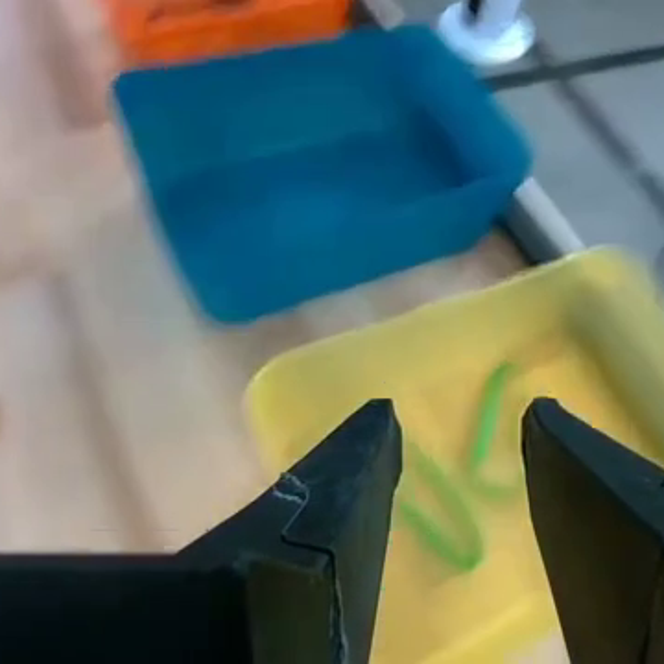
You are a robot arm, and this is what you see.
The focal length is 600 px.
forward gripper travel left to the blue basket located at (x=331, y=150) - 29.2 centimeters
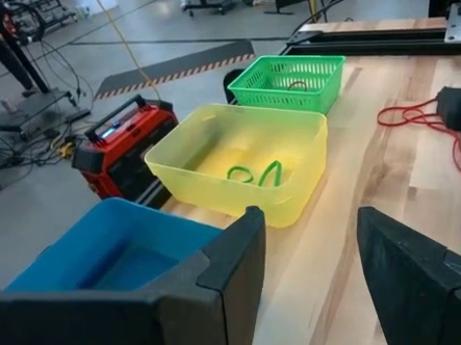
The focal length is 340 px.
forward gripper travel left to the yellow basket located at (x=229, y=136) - 35.8 centimeters
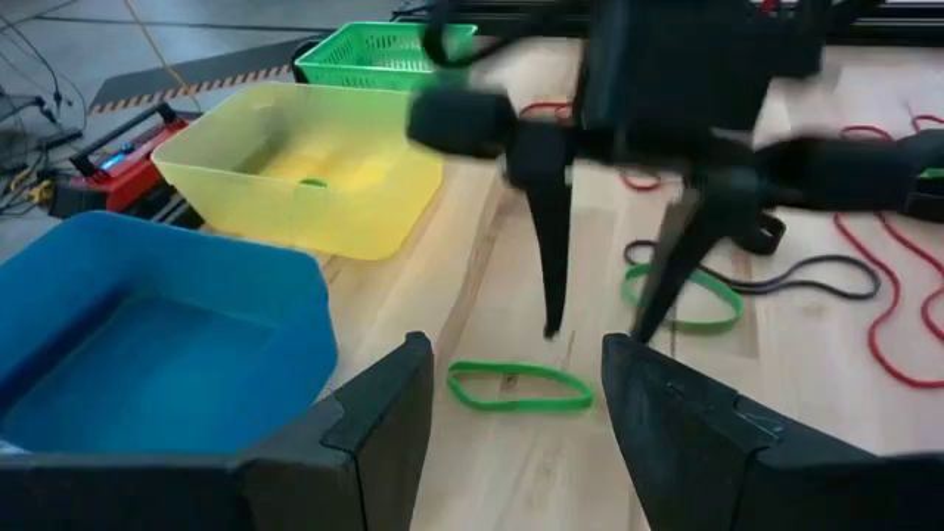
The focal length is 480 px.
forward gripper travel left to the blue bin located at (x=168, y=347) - 16.2 centimeters
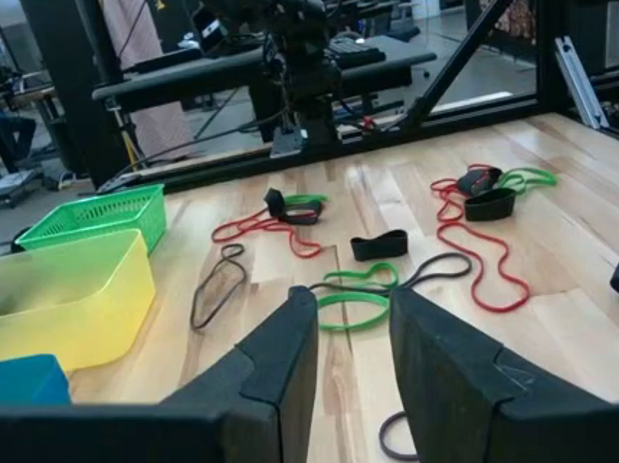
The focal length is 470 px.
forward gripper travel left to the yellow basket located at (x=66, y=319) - 21.0 centimeters
